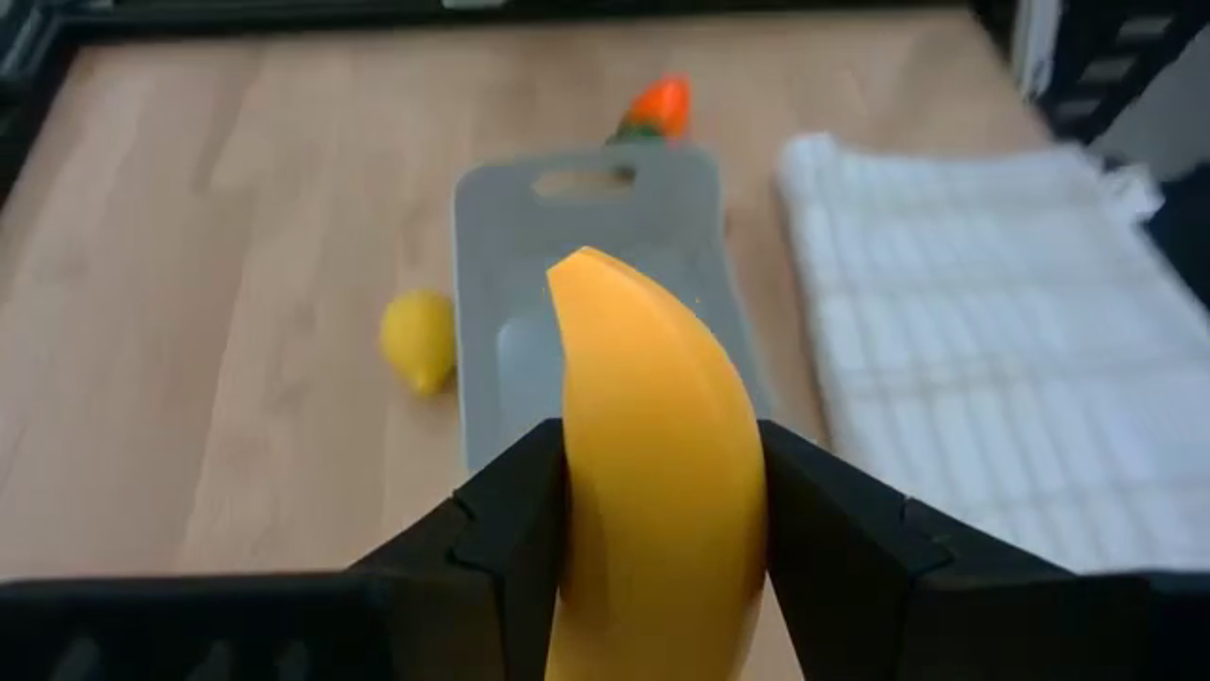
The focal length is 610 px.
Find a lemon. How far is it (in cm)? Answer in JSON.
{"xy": [418, 318], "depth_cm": 31.6}
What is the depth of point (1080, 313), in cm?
35.6
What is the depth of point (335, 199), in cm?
40.1
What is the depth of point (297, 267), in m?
0.375
